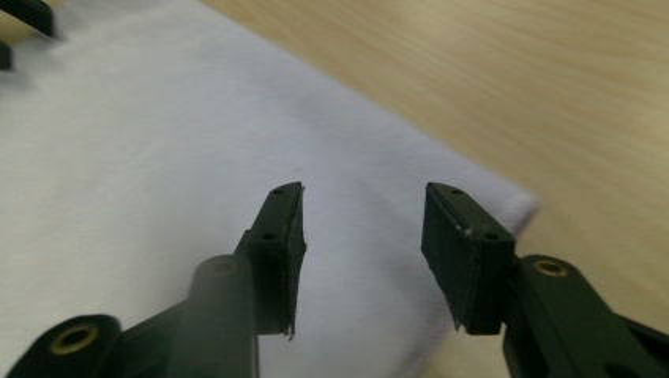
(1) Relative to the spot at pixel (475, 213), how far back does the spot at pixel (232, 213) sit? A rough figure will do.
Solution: 9 centimetres.
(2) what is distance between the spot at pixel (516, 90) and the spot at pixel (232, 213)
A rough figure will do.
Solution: 16 centimetres.
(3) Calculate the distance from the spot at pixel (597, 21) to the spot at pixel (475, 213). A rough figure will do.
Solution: 20 centimetres.
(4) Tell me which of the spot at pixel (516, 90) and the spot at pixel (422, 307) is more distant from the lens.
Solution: The spot at pixel (516, 90).
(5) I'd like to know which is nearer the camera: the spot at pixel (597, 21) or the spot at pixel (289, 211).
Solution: The spot at pixel (289, 211).
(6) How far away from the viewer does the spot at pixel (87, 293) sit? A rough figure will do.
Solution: 17 centimetres.
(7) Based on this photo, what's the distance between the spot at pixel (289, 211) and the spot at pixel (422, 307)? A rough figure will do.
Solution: 8 centimetres.
